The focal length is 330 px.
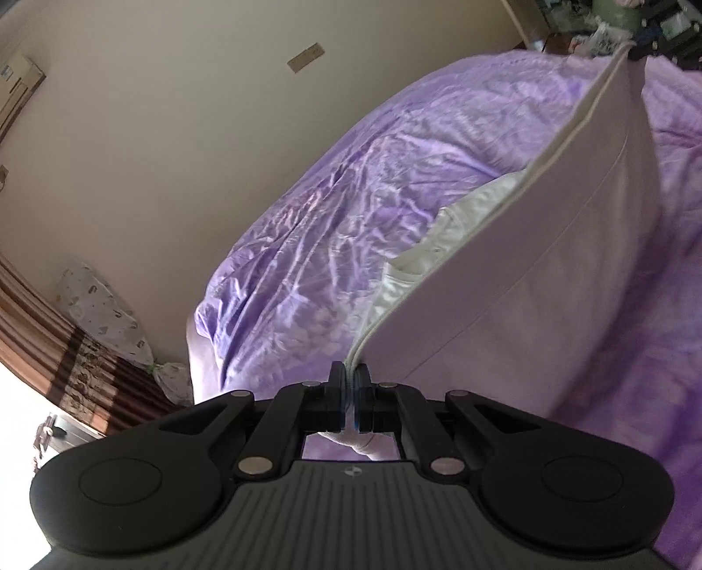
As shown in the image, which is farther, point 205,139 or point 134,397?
point 205,139

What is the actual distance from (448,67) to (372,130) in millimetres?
482

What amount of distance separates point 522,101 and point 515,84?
101 millimetres

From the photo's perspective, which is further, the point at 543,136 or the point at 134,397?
the point at 134,397

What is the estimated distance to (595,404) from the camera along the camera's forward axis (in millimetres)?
259

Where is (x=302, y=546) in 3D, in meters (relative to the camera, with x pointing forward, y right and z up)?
(0.040, -0.008, -0.040)

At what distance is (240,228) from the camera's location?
187.2 cm

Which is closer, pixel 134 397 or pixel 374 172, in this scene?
pixel 374 172

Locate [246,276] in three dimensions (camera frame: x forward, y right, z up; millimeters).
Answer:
(891, -297, 49)

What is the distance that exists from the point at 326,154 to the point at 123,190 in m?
1.232

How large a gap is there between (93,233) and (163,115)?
795mm

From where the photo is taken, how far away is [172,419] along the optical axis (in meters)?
0.073

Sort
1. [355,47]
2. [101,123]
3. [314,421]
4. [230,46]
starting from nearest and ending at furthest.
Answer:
[314,421] → [101,123] → [230,46] → [355,47]

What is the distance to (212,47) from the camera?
1377mm

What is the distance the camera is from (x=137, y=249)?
5.348ft

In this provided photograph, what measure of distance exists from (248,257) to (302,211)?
228mm

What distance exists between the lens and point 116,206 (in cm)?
148.1

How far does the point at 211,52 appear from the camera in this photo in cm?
139.4

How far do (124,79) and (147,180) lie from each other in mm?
665

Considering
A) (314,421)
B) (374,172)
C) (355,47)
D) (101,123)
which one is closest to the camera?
(314,421)

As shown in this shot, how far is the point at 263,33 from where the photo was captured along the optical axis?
4.799 ft

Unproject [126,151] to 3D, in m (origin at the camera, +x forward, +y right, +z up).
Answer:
(1.402, -1.282, 0.805)

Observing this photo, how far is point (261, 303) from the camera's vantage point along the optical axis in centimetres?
77.5
